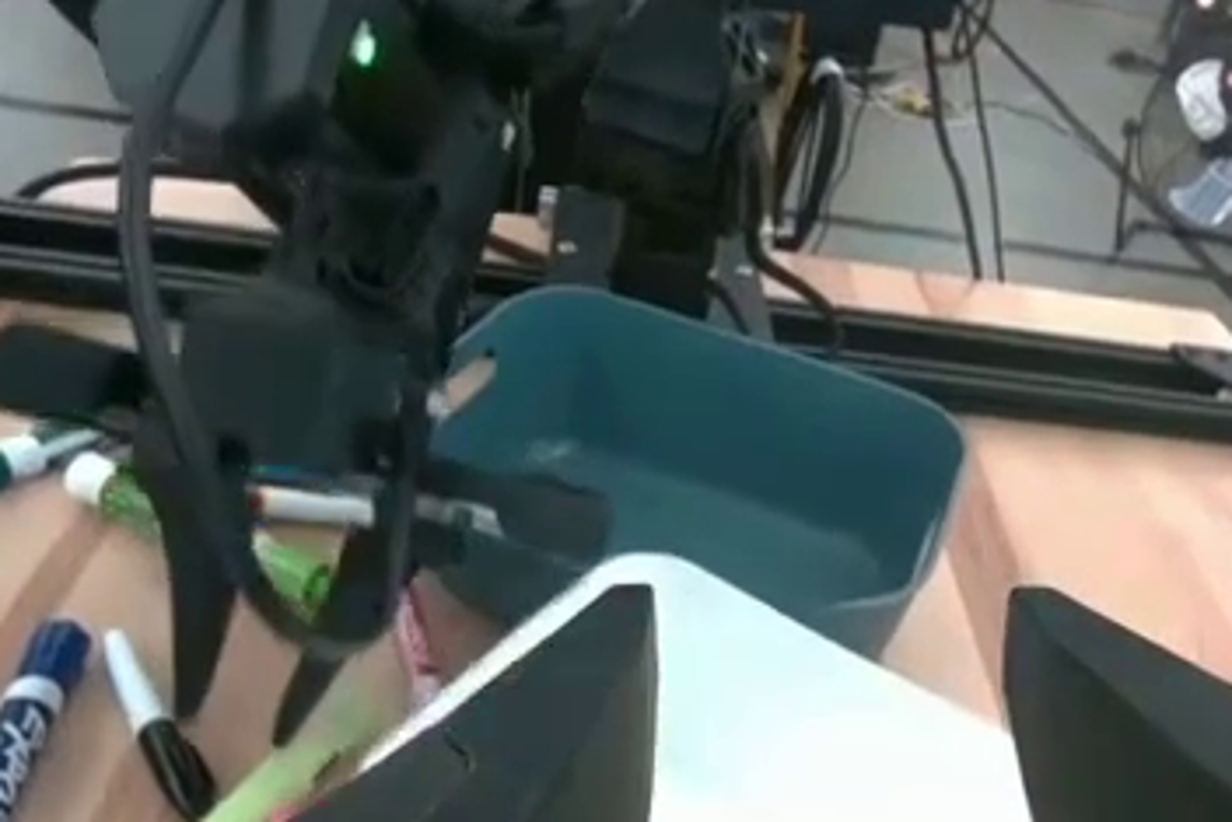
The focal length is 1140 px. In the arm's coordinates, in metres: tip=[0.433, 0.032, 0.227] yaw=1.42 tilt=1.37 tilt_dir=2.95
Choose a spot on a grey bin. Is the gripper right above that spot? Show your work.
Grey bin: pixel (771, 463)
Spot straight below the gripper: below the picture
Offset right in the picture ≈ 0.050 m
Offset up in the picture ≈ 0.331 m
Picture right, in the arm's axes = (cos(yaw), sin(yaw)) = (cos(1.42), sin(1.42)) = (0.150, 0.989)
Picture up, in the arm's axes = (-sin(yaw), cos(yaw)) = (-0.989, 0.150)
Move = offset right × picture right + offset up × picture up = 0.050 × (0.150, 0.989) + 0.331 × (-0.989, 0.150) = (-0.320, 0.099) m
Goal = tip + move = (0.433, 0.032) + (-0.320, 0.099) = (0.113, 0.131) m
Length of the move = √((-0.320)² + 0.099²) = 0.335 m
Lined up (within 0.02 m)? 0.335 ≥ 0.02, so no
